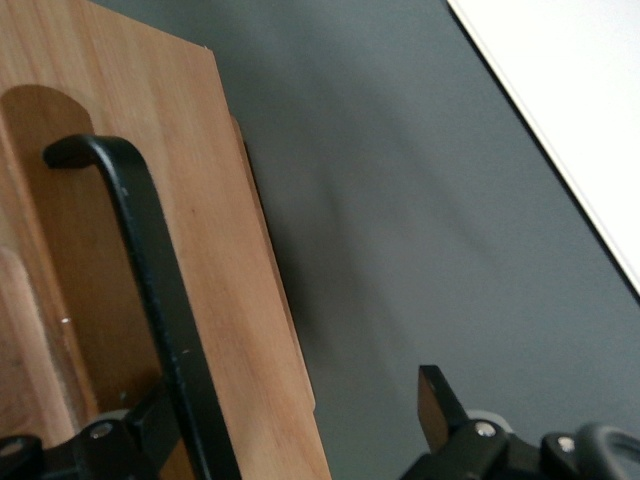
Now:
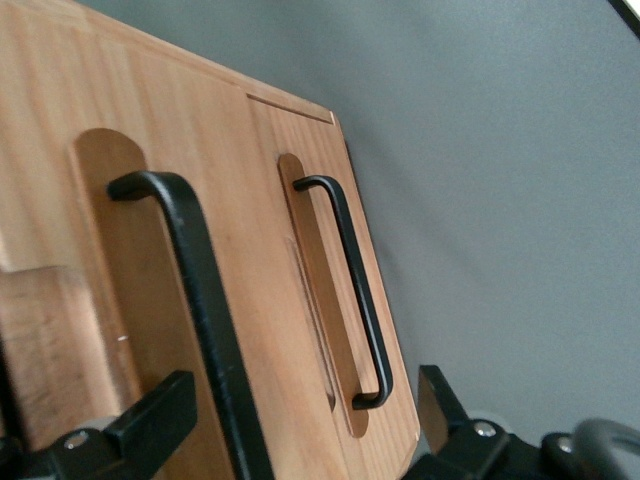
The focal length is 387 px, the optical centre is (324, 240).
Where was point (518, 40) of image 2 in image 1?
[386, 54]
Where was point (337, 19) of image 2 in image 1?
[233, 24]
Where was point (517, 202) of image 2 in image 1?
[388, 205]
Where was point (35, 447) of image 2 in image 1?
on the gripper
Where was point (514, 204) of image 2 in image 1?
[386, 207]
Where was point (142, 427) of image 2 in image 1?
on the gripper
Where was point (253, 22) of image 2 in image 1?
[160, 22]
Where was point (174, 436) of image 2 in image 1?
on the gripper
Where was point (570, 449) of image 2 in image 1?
on the gripper
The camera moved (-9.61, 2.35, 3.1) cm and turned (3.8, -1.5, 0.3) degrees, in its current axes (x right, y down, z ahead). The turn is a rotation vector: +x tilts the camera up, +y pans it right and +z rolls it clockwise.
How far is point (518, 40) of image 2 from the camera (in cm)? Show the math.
In image 1: (386, 54)
Lens distortion: small
Corrected for the turn = (386, 54) rotated by (-3.8, 1.5, -0.3) degrees = (394, 84)
Shift in x = 394 - 518 = -124 px
Pixels from centre = 394 - 324 = 70 px
Depth = (focal length * move right - pixels from centre * move ahead) / shift = (387 * (-9.61) - 70 * 3.1) / (-124) = (-3719.07 - 217) / (-124) = -3936.07 / (-124) = 31.7 cm
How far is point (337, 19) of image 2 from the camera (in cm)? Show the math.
In image 1: (233, 24)
Lens distortion: small
Corrected for the turn = (233, 24) rotated by (-3.8, 1.5, -0.3) degrees = (245, 58)
Shift in x = 245 - 337 = -92 px
Pixels from centre = 245 - 324 = -79 px
Depth = (focal length * move right - pixels from centre * move ahead) / shift = (387 * (-9.61) - (-79) * 3.1) / (-92) = (-3719.07 - (-244.9)) / (-92) = -3474.17 / (-92) = 37.8 cm
